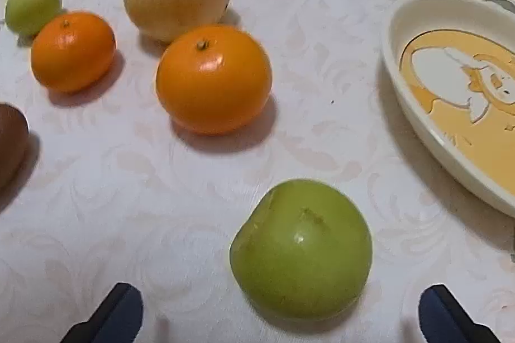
1. Which way would a fan aimed from the green apple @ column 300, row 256 at the tangerine @ column 214, row 75 push the air, left or right as seen by the camera?
Left.
2. Knock the tangerine @ column 214, row 75 into the green apple: which way does the green apple go on camera, right or left?
Right.
3. Reading the picture as a north-up map, is the tangerine @ column 214, row 75 further north than the green apple?
Yes.
